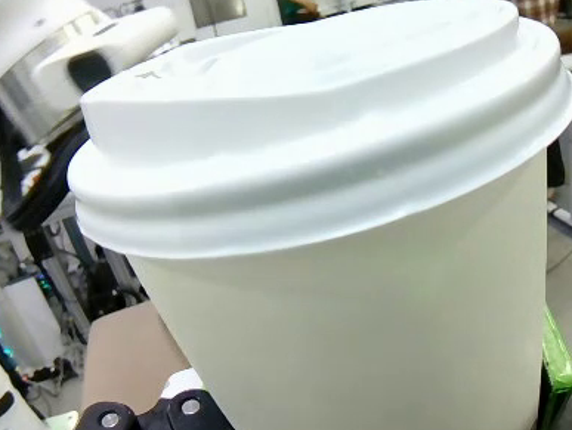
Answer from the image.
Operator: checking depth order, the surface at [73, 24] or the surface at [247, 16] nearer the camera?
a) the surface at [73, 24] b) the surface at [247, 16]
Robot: a
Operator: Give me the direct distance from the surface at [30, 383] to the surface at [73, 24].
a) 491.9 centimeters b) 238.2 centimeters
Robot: b
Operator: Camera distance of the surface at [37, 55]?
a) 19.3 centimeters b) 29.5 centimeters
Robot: b
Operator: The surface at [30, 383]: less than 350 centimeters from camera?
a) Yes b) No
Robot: a
